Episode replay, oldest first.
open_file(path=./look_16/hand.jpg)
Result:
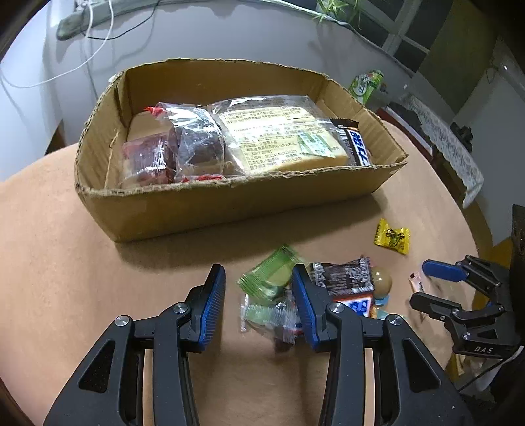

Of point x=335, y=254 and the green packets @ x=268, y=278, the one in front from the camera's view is the green packets @ x=268, y=278.
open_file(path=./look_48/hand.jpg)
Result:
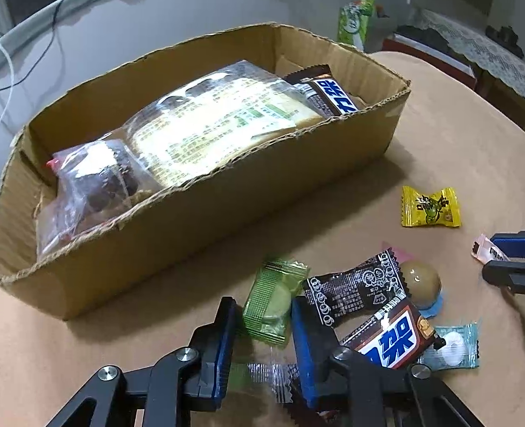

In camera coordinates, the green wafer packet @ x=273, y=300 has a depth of 12.0cm.
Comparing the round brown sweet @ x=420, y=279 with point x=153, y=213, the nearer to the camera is point x=153, y=213.
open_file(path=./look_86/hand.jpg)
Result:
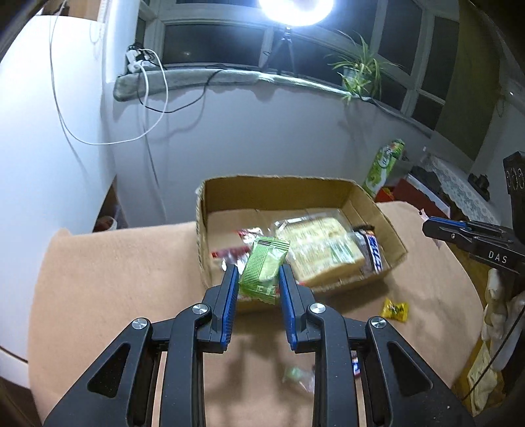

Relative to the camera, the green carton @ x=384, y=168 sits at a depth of 80.5cm.
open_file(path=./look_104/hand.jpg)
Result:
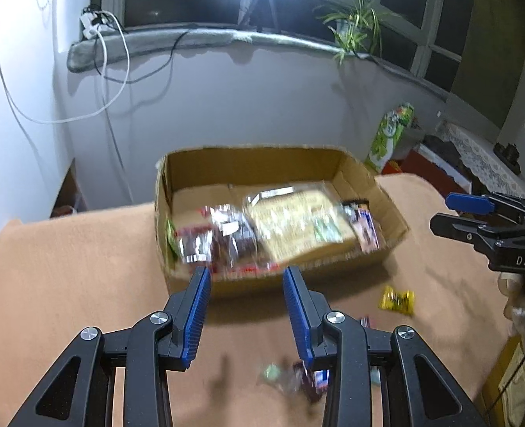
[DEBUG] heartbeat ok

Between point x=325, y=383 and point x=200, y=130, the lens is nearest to point x=325, y=383.
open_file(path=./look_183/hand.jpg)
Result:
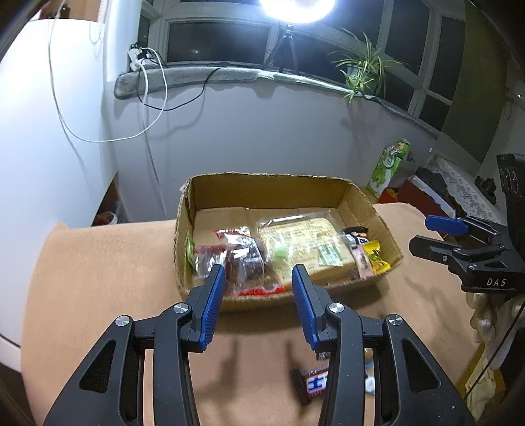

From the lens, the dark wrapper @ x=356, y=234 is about 25.0cm away.
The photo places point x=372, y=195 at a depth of 89.1cm.
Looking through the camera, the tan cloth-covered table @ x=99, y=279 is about 18.6cm away.
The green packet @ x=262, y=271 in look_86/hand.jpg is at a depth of 11.3cm.
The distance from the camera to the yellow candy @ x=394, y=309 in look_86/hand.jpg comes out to 20.8cm.
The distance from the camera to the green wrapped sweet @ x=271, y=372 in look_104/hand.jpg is 17.2cm.
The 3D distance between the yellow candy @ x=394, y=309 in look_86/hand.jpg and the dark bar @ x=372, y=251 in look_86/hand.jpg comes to 9.1cm.
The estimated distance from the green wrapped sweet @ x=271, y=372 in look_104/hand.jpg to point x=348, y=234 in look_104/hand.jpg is 16.0cm.
